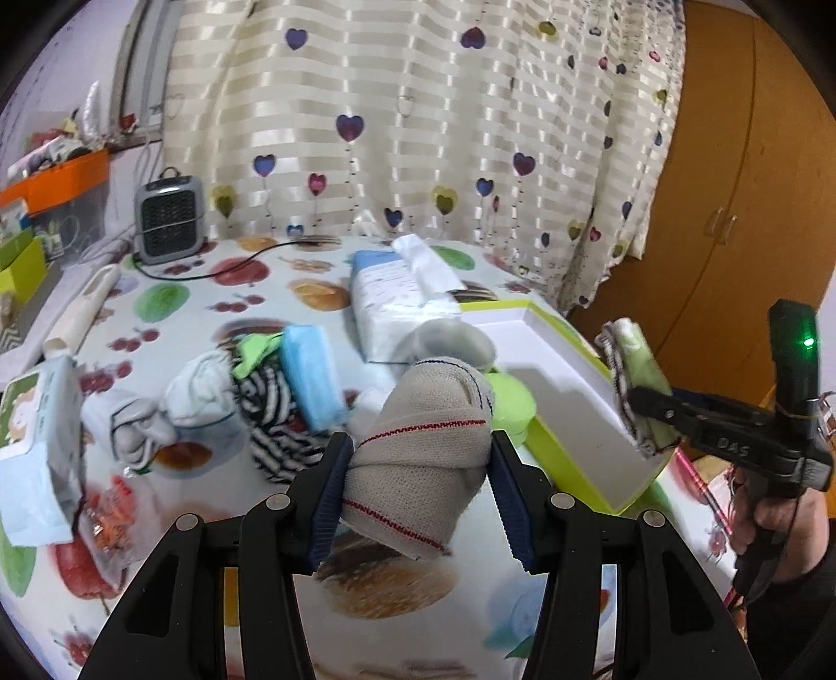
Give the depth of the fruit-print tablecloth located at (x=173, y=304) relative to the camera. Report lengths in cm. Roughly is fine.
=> approx. 31 centimeters
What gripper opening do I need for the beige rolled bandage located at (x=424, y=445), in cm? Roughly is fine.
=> approx. 4 centimeters
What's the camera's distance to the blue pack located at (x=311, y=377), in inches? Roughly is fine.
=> approx. 9 inches
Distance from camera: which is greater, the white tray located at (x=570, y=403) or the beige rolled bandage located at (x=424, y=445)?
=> the white tray
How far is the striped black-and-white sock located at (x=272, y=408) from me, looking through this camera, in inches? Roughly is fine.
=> approx. 8 inches
